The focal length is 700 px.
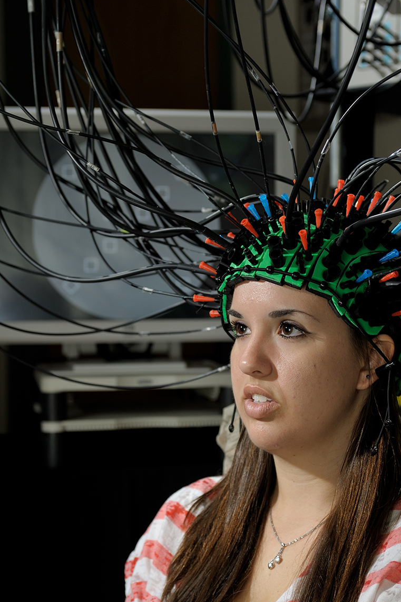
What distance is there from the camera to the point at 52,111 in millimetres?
837

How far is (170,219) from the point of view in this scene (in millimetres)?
855

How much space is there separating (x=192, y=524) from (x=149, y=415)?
79cm

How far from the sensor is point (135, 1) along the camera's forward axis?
2.14m

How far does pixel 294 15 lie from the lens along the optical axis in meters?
2.18

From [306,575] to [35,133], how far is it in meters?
1.34

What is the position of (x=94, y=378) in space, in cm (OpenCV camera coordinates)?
(-27, 20, 178)

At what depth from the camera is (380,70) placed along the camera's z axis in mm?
1446

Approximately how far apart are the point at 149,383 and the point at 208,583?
923mm

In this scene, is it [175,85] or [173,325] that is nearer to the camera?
[173,325]

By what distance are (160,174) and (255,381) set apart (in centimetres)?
112

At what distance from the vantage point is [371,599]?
74 cm

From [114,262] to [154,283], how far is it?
114 millimetres

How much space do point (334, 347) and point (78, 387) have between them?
111 cm

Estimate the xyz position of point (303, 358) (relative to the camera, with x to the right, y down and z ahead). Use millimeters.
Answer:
(116, 65, 789)

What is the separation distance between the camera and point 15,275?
1790 millimetres

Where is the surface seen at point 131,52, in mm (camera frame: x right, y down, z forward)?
(-211, -760, 2163)

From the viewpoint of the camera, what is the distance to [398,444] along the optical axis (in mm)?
844

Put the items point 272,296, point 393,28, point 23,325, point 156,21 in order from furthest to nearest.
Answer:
1. point 156,21
2. point 23,325
3. point 393,28
4. point 272,296

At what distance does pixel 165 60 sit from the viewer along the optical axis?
219 cm

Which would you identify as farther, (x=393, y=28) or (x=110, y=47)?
(x=110, y=47)

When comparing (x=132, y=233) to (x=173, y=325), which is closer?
(x=132, y=233)

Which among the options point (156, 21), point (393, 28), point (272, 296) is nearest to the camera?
point (272, 296)
